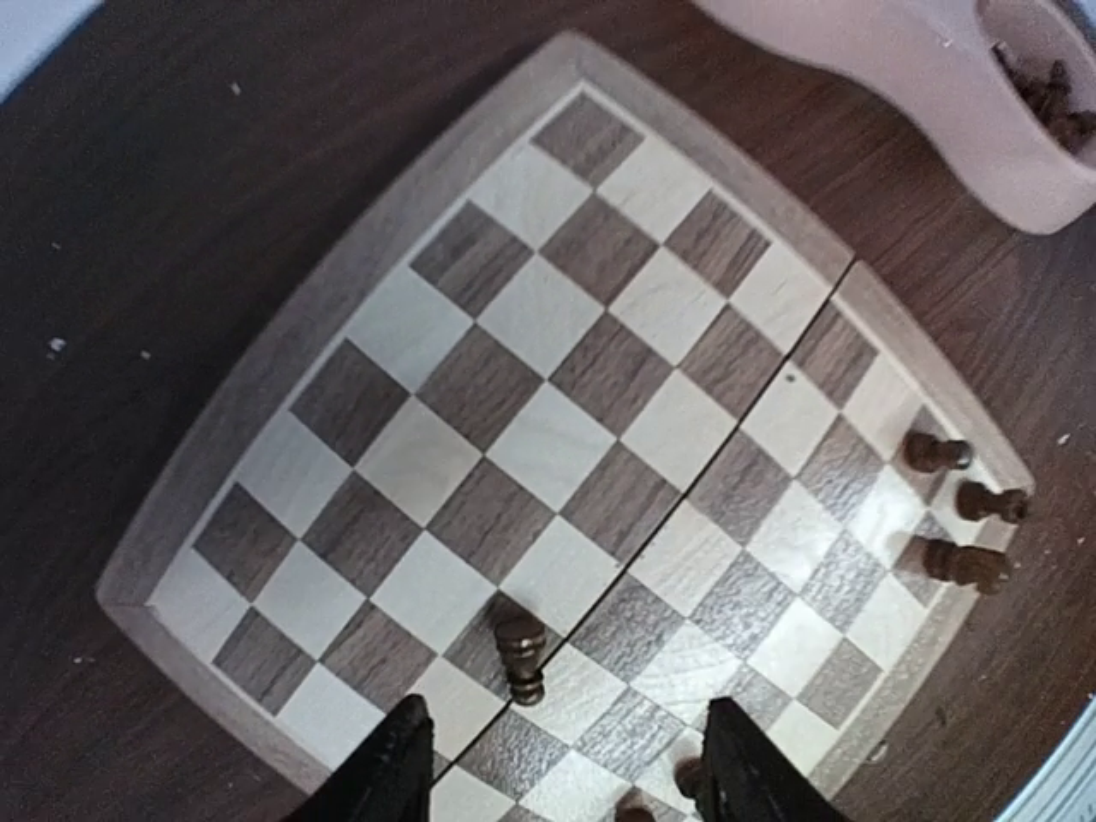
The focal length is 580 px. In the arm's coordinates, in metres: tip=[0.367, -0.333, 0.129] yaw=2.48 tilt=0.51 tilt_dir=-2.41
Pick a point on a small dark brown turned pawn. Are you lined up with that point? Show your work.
Small dark brown turned pawn: at (519, 637)
Going straight down, the gripper lands at: (542, 612)
Offset right in the picture ≈ -0.007 m
Offset up in the picture ≈ -0.008 m
Picture right, in the arm's axes = (cos(yaw), sin(yaw)) = (cos(2.48), sin(2.48)) = (-0.789, 0.614)
Picture up, in the arm's axes = (-sin(yaw), cos(yaw)) = (-0.614, -0.789)
Move = offset right × picture right + offset up × picture up = -0.007 × (-0.789, 0.614) + (-0.008) × (-0.614, -0.789) = (0.010, 0.002) m
New position = tip + move = (0.367, -0.333) + (0.010, 0.002) = (0.377, -0.331) m
Length of the move = √(0.010² + 0.002²) = 0.010 m
Lined up (within 0.02 m)? 0.010 < 0.02, so yes
